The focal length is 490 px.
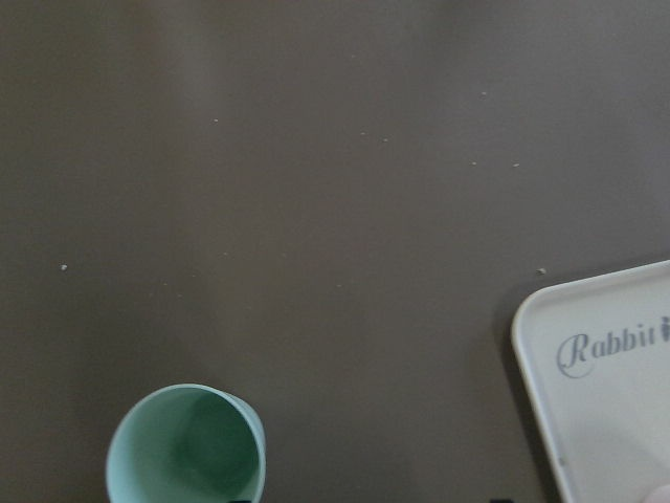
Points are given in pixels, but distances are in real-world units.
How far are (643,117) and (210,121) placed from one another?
33.0 centimetres

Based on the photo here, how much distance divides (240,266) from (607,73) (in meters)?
0.321

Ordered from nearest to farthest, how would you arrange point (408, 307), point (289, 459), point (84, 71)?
point (289, 459)
point (408, 307)
point (84, 71)

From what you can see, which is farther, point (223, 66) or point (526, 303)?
point (223, 66)

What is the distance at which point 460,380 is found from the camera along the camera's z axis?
327 mm

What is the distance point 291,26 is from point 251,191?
0.139 meters

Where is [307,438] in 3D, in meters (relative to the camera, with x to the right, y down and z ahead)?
(-0.018, 0.119, 0.316)

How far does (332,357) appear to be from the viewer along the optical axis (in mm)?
328

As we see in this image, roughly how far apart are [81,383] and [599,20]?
0.474 metres

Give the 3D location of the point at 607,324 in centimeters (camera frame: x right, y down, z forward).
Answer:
(18.8, 4.8, 33.6)

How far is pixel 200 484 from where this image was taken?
30.4cm

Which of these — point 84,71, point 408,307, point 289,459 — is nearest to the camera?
point 289,459

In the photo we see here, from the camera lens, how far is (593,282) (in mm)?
338

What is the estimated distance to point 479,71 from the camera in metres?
0.378

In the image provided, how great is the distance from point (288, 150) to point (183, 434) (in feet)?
0.680

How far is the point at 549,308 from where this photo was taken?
13.29 inches

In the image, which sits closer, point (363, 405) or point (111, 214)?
point (363, 405)

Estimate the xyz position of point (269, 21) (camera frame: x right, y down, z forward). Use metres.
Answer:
(-0.052, -0.183, 0.382)

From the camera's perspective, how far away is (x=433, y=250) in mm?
346

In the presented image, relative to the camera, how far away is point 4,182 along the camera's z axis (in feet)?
1.140

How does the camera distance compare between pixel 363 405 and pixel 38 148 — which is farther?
pixel 38 148

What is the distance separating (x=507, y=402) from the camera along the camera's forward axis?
325mm

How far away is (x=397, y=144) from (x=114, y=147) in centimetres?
20.8
